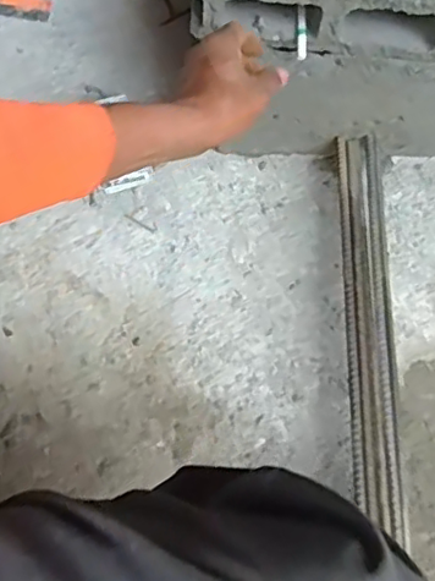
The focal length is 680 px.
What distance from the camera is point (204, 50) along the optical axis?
1.749 feet

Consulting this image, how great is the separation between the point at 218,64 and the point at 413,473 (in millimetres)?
499

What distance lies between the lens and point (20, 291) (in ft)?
2.585

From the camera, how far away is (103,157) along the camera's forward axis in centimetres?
44.4

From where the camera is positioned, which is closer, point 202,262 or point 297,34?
point 297,34

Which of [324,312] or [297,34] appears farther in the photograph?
[324,312]

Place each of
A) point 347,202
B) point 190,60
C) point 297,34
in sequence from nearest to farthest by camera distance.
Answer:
point 190,60, point 297,34, point 347,202

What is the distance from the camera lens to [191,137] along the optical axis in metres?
0.505

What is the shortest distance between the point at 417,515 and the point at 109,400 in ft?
1.126

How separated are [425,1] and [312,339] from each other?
0.393 m

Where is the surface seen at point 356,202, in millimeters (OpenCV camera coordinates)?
(159, -104, 784)

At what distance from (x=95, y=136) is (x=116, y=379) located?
394 millimetres

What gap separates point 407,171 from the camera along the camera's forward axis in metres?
0.863

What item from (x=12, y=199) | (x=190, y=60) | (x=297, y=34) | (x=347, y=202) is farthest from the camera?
(x=347, y=202)

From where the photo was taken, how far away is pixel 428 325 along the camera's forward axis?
2.683 ft

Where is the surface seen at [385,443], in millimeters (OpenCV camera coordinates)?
(163, 143, 714)

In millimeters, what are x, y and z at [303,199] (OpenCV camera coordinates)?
(108, -116, 851)

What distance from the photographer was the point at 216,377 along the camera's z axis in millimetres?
786

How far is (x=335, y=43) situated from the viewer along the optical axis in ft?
2.172

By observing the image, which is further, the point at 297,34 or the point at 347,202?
the point at 347,202

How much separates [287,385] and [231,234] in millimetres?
186

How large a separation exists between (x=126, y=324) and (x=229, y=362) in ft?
0.404

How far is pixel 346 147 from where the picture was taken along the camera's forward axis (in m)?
0.809
